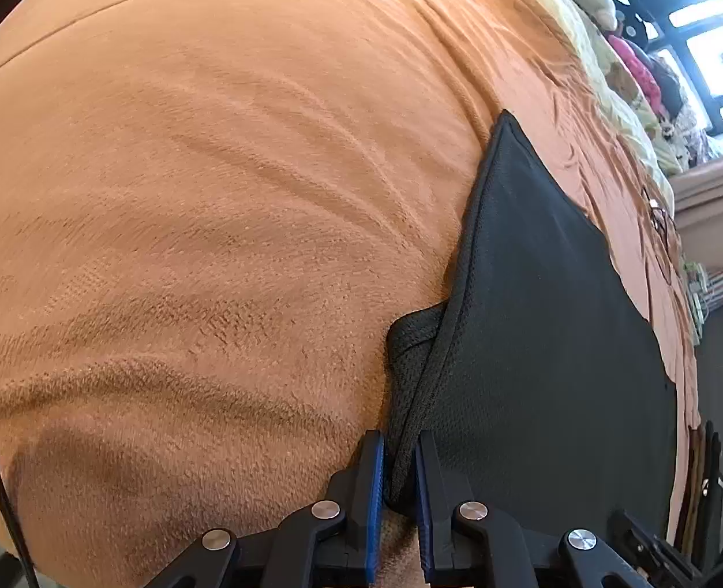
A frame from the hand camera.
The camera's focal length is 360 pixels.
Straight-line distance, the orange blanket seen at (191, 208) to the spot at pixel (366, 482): 94 millimetres.
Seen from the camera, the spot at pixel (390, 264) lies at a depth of 136 millimetres.
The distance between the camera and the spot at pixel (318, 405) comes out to 100 millimetres.
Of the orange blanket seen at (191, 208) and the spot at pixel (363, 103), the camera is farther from the spot at pixel (363, 103).
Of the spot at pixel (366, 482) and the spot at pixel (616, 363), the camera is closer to the spot at pixel (366, 482).
